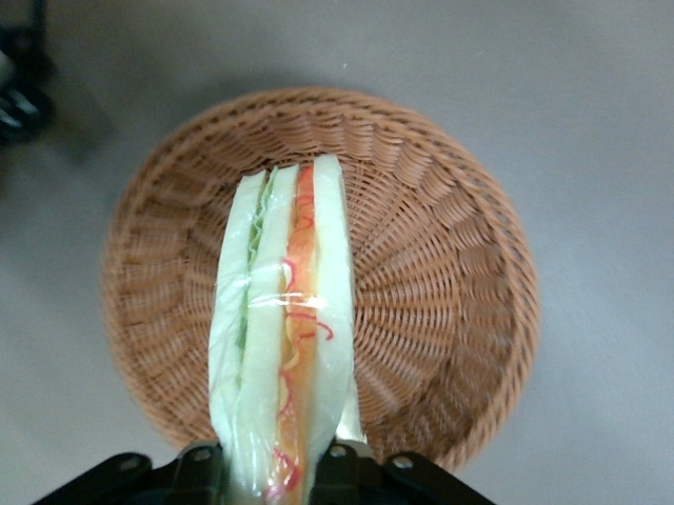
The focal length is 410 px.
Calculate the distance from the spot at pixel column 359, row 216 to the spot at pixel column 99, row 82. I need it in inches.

9

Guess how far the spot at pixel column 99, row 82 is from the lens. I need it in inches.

12

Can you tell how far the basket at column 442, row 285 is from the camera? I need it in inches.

12

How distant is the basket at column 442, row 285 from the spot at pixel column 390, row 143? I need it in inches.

4

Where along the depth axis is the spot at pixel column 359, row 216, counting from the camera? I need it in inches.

11

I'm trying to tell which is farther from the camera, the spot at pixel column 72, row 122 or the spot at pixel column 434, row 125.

spot at pixel column 72, row 122

